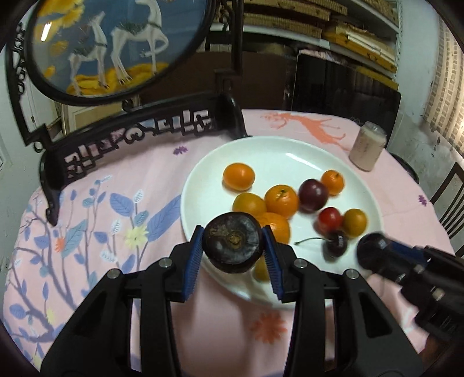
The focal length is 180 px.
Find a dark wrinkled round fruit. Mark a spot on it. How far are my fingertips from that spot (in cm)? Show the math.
Where the fingertips would meet: pixel (231, 230), depth ≈ 13.1 cm
Dark wrinkled round fruit: pixel (232, 237), depth ≈ 10.7 cm
Forward = object depth − fingertip depth = 10.7 − 13.1 = -2.4 cm
Right of the fingertips ≈ 0.1 cm
Down from the fingertips ≈ -0.2 cm
Distance = √(forward² + right² + down²) = √((-2.4)² + 0.1² + (-0.2)²) = 2.4 cm
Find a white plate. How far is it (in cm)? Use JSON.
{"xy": [277, 160], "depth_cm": 28.0}
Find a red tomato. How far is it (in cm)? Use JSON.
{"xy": [329, 219], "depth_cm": 17.6}
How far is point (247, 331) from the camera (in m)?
0.12
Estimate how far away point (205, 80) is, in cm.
86.5
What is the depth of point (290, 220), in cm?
20.7
